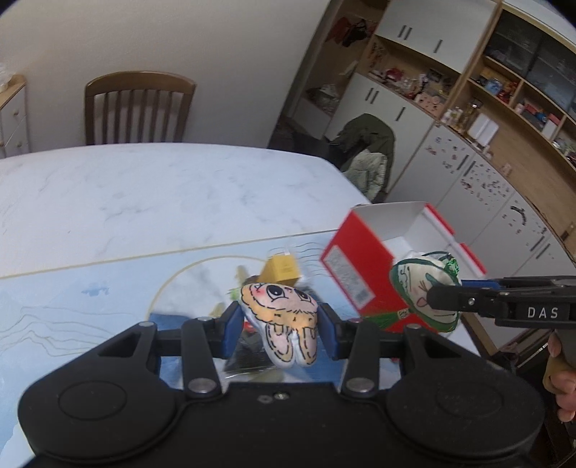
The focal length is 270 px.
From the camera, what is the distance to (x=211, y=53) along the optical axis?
91.8 centimetres

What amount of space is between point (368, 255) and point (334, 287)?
0.081 meters

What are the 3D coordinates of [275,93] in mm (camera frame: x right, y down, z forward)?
(-36, -794, 1244)

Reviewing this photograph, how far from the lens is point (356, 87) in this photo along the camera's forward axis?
2224 millimetres

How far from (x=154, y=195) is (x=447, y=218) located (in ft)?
6.613

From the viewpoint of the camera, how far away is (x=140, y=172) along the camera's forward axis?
1.394ft

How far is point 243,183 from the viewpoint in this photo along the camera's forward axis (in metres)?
0.510

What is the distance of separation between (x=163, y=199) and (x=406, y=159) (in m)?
2.099

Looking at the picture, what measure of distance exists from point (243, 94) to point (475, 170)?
1644mm

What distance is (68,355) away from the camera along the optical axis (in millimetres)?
196

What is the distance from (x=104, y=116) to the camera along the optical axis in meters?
0.791

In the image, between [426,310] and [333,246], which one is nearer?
[426,310]

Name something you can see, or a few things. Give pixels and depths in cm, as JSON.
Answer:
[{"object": "blue mat", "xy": [90, 306], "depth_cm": 24.4}]

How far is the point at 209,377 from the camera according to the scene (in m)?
0.063

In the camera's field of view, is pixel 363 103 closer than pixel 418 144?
No

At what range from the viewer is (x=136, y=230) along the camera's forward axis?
34.2cm

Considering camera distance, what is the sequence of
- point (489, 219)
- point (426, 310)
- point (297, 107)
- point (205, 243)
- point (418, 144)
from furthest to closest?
1. point (297, 107)
2. point (418, 144)
3. point (489, 219)
4. point (205, 243)
5. point (426, 310)

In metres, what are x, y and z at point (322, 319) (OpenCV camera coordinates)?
(0.020, 0.038, 0.135)
